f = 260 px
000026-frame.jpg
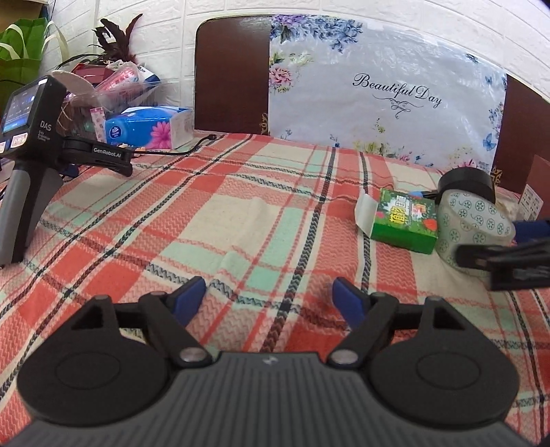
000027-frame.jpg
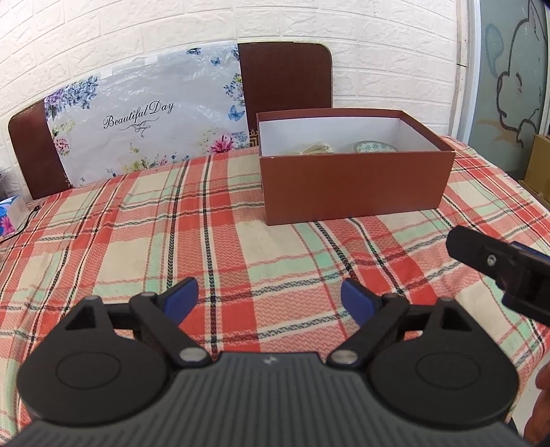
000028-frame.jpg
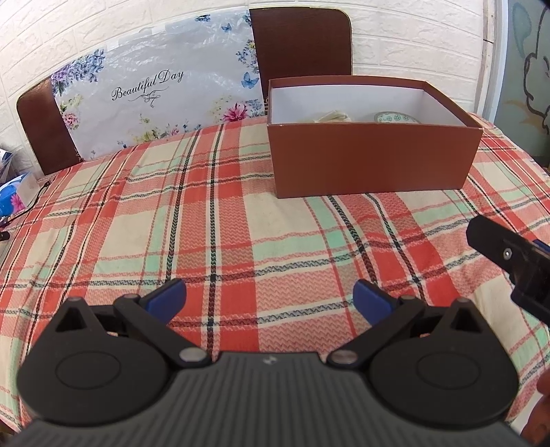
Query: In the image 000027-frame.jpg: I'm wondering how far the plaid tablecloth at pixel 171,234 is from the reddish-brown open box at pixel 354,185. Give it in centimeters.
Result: Approximately 25.4 cm
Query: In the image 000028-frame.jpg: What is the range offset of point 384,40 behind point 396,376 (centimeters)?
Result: Approximately 39.8 cm
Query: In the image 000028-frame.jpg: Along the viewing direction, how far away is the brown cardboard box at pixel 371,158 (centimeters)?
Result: Approximately 27.3 cm
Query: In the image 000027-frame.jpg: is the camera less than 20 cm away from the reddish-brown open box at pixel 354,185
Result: Nope
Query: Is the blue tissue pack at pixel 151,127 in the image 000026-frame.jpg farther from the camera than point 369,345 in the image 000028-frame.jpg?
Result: Yep
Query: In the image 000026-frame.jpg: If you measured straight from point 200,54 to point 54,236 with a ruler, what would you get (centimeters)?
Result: Approximately 44.6 cm
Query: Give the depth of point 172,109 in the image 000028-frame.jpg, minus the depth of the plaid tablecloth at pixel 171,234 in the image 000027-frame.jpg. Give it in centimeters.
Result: 14.8 cm
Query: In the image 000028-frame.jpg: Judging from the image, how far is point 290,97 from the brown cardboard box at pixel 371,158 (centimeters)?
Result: Approximately 19.5 cm
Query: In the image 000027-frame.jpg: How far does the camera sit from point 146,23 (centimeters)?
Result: Approximately 37.7 cm
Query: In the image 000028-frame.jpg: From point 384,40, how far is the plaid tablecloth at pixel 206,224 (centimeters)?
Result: Approximately 56.8 cm
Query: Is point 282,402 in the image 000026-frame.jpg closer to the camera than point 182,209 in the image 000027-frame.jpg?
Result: Yep
